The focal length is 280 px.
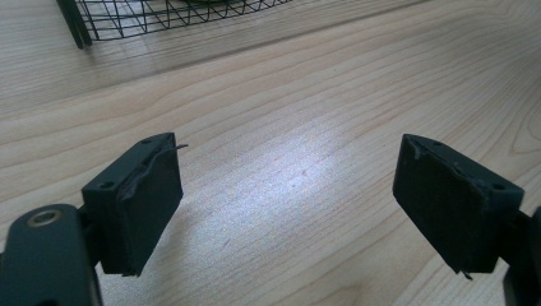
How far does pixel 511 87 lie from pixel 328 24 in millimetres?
150

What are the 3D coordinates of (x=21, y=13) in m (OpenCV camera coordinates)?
(-0.148, -0.083, 0.164)

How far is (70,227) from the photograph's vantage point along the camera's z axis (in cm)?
6.2

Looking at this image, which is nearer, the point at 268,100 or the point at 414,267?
the point at 414,267

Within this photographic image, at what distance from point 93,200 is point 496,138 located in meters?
0.222

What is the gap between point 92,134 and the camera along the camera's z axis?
0.429 feet

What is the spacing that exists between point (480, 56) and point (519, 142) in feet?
0.291

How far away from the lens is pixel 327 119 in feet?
0.531

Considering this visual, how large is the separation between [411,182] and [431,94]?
0.425 ft

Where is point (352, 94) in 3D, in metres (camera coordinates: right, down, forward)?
(0.052, -0.037, 0.177)

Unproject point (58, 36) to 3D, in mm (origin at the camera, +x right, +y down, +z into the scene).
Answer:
(-123, -68, 159)

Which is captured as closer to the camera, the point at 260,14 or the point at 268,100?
the point at 268,100

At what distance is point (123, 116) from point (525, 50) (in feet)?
1.088

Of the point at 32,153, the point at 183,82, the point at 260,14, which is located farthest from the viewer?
the point at 260,14

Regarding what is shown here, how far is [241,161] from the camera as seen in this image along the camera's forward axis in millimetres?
137

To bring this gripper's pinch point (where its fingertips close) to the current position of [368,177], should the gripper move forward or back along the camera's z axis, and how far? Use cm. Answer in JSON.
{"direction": "forward", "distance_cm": 3.1}

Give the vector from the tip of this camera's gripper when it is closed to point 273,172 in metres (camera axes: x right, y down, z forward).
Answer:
(-0.008, 0.002, 0.023)

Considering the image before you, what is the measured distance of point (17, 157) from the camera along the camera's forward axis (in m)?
0.119

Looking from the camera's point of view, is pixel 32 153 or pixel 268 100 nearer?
pixel 32 153

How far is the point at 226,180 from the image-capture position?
5.13 inches

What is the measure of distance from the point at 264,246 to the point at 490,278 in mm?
104

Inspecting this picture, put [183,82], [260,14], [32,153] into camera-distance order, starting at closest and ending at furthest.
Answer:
[32,153], [183,82], [260,14]

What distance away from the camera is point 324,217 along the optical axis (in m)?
0.129

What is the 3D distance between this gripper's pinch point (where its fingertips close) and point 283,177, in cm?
2.3

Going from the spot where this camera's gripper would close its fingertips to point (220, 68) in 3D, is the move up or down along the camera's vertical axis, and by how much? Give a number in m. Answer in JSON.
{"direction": "up", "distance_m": 0.059}

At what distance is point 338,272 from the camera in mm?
117

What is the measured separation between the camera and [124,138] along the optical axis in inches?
5.22
